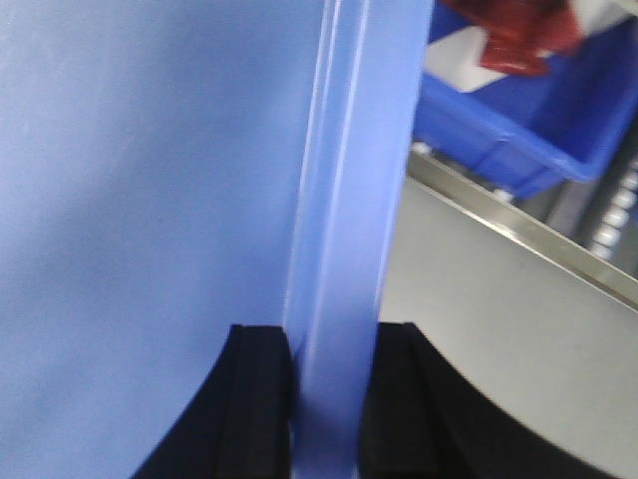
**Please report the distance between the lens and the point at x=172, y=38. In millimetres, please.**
166 mm

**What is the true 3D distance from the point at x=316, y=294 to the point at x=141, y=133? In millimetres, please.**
98 mm

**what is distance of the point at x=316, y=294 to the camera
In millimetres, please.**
99 mm

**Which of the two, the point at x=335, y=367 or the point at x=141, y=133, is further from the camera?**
the point at x=141, y=133

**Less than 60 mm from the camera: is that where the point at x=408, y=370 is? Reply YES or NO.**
NO

